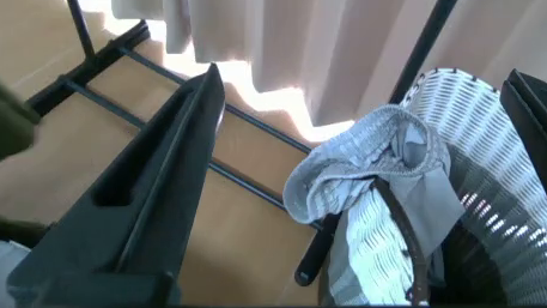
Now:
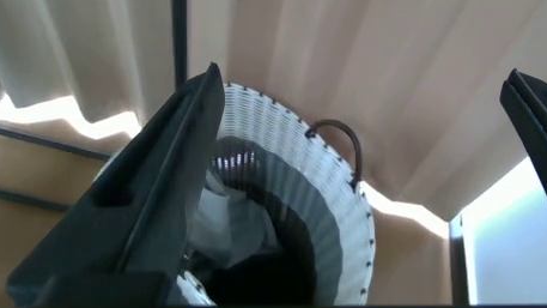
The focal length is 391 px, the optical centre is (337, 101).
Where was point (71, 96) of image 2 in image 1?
[247, 61]
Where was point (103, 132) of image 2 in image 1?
[266, 105]
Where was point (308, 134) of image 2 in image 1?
out of view
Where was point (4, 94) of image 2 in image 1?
[190, 44]
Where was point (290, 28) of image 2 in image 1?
[542, 16]
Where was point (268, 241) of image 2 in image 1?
[429, 272]
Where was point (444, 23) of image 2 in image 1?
out of view
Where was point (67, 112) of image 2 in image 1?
[240, 76]
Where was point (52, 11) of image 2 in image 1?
out of view
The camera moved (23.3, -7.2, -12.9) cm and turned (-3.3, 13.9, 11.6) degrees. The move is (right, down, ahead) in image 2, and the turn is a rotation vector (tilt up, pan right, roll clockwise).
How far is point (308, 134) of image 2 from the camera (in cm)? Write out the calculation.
Match in image 1: out of view, so can't triangulate
Depth ≈ 74.0 cm
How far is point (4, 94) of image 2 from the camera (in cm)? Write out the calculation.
Match in image 1: (190, 44)
Lens distortion: too large to triangulate
Depth ≈ 101.7 cm
